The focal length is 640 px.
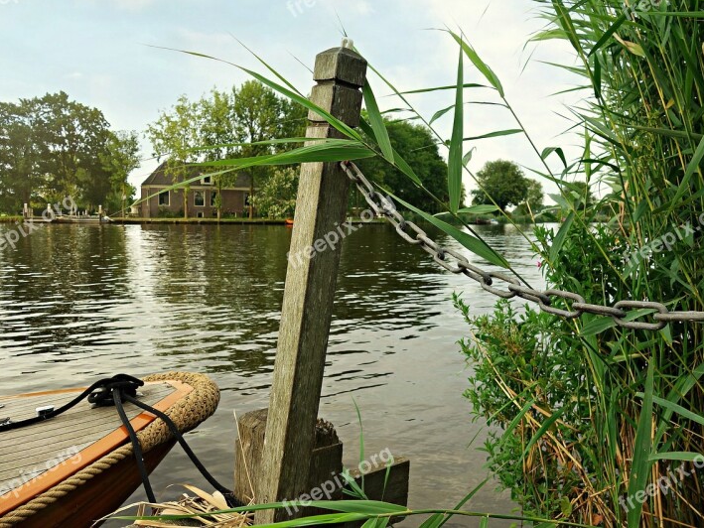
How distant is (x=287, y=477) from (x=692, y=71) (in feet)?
7.23

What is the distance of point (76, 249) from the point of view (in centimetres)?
3303

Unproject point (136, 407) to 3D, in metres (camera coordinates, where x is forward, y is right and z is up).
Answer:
(4.44, -1.49, -0.99)

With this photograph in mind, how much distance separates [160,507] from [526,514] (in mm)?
1974

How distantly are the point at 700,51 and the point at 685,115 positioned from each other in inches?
10.8

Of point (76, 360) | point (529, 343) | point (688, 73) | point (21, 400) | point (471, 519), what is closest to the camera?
point (688, 73)

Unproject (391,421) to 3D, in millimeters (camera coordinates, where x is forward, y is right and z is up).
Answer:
(7900, 494, -1953)

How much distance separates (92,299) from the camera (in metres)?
17.2

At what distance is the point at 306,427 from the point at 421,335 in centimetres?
1009

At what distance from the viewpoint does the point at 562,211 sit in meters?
3.67

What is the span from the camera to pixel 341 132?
2450 millimetres

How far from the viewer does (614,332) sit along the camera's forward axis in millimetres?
3147

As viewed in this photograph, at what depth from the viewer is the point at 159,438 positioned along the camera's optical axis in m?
4.11

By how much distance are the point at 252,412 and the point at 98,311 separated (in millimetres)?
13537

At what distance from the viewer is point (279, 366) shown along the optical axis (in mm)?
2663

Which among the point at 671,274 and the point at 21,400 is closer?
the point at 671,274

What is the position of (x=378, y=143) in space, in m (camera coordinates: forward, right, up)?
(2.39, 0.10, 0.45)

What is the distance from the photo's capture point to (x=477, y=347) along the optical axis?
433cm

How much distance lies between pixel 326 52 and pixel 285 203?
65579mm

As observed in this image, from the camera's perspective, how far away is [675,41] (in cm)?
242

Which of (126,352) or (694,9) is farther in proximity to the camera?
(126,352)

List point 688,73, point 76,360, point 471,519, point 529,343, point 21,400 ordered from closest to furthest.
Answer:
point 688,73 < point 529,343 < point 21,400 < point 471,519 < point 76,360
